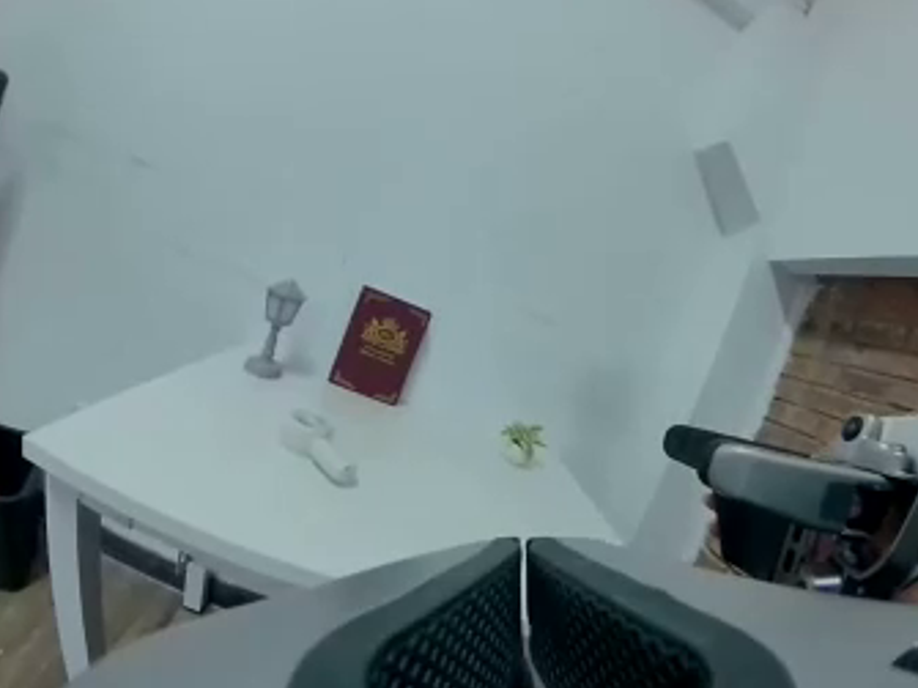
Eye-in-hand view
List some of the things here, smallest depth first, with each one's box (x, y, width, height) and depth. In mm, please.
gray lamp figurine: [244, 280, 63, 98]; 692 mm
small green potted plant: [501, 422, 44, 47]; 822 mm
dark red book: [329, 288, 101, 118]; 857 mm

